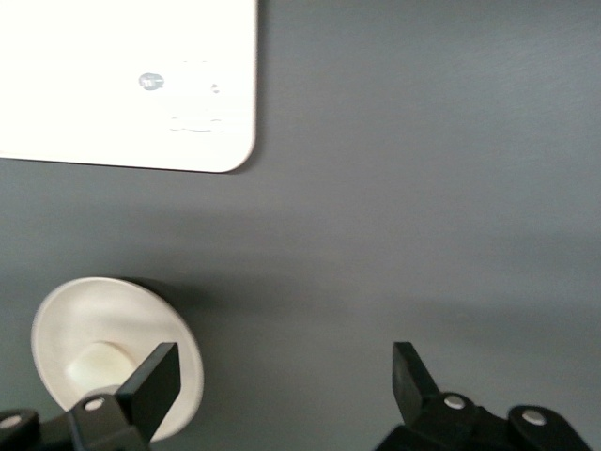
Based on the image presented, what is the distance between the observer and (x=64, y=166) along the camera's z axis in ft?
1.220

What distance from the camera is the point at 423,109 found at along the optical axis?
0.304m

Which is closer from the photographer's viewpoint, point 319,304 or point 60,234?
point 319,304

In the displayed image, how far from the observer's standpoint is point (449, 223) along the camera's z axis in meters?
0.322

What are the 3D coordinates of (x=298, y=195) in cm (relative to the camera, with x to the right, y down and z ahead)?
(-0.4, -2.9, 33.9)

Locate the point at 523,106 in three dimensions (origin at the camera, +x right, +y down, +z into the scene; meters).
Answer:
(0.178, -0.097, 0.291)

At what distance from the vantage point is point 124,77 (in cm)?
33.8

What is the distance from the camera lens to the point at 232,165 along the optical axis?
33.7 centimetres

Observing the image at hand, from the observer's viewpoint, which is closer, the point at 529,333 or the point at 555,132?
the point at 555,132

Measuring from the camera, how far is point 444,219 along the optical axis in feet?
1.056

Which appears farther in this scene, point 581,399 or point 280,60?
point 581,399

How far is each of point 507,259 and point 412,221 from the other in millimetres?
90

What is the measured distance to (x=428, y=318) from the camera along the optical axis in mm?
346

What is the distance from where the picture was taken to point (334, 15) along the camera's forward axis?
0.298 m

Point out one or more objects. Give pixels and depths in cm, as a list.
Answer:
- plate (56, 324): 40.3 cm

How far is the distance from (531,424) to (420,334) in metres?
0.269

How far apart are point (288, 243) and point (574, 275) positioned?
0.255 m
